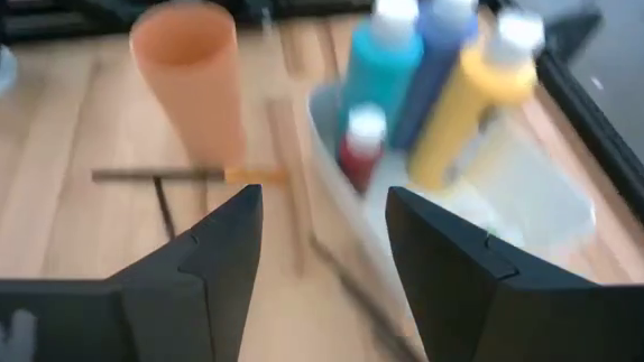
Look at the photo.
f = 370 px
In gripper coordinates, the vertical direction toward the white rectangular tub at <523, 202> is down.
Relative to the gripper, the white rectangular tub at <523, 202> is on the right.
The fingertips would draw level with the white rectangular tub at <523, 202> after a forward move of 170 millimeters.
